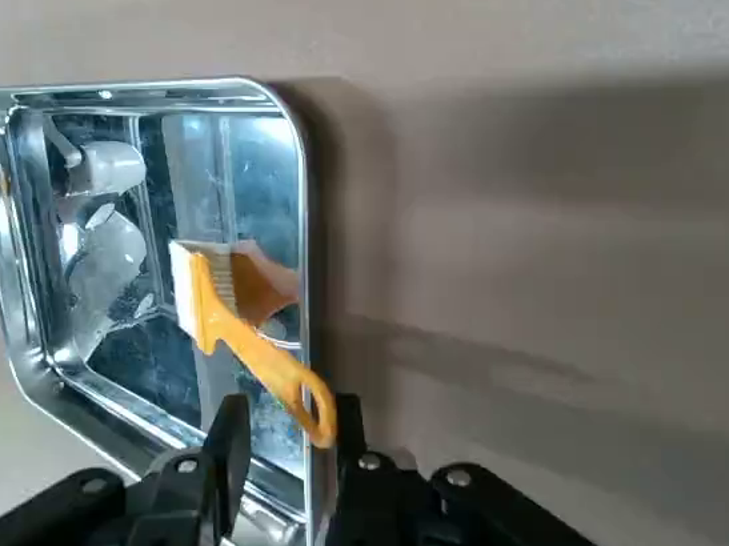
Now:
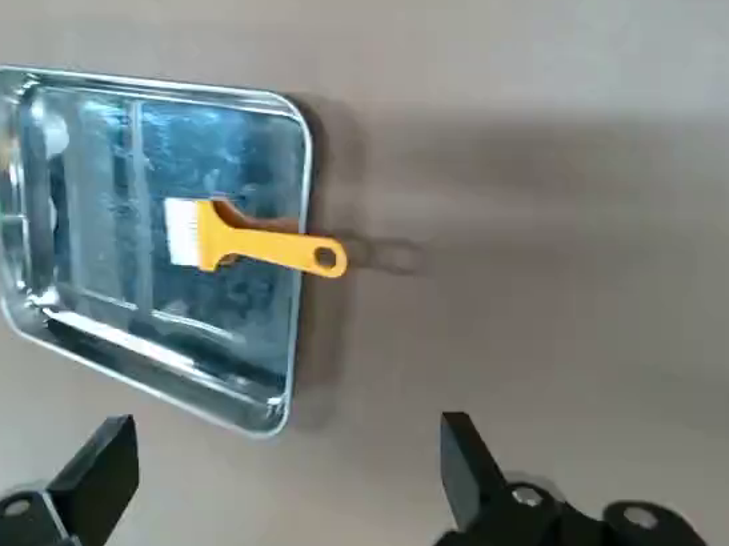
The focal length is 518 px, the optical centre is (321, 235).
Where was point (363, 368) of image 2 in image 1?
hidden
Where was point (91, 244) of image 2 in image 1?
[93, 296]
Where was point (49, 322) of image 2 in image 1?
[61, 389]
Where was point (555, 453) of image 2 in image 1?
out of view
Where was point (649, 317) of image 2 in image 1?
out of view
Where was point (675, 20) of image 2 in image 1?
out of view
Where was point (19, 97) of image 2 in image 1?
[4, 126]
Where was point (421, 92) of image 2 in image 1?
[491, 47]
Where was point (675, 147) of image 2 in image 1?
out of view
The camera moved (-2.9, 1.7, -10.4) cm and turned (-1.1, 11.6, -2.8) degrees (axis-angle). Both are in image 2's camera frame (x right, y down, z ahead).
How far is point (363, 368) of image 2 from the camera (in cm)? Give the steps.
Same point in image 1: hidden, so can't triangulate
Depth: about 30.1 cm
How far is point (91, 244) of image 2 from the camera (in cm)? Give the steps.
Same point in image 1: (93, 296)
Lens distortion: small
Corrected for the turn = (93, 296) rotated by (1.1, -11.6, 2.8) degrees = (-49, 277)
Disparity in x = -49 - 91 = -140 px
Pixels from centre = -49 - 321 = -370 px
Depth = (focal length * move right - pixels from centre * move ahead) / disparity = (518 * (-2.9) - (-370) * (-10.4)) / (-140) = (-1502.2 - 3848) / (-140) = -5350.2 / (-140) = 38.2 cm
